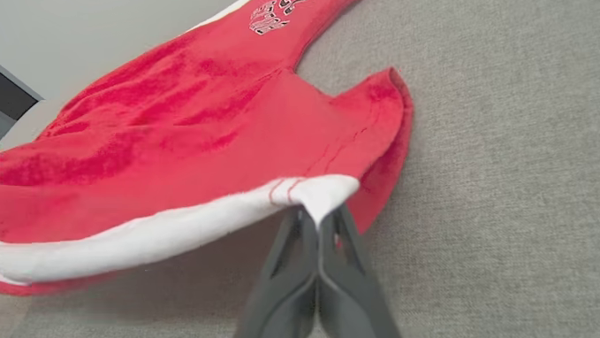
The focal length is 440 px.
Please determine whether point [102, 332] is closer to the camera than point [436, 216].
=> Nope.
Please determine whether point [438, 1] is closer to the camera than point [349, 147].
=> Nope.
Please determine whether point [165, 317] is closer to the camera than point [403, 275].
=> Nope.
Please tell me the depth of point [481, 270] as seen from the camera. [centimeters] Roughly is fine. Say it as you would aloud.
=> Fifteen centimetres.
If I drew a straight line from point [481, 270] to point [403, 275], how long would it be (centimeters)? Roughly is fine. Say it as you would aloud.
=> Three centimetres.
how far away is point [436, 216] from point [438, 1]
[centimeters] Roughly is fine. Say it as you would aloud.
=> Sixteen centimetres.
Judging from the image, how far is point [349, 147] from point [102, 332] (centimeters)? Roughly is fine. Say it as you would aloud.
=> Eighteen centimetres.
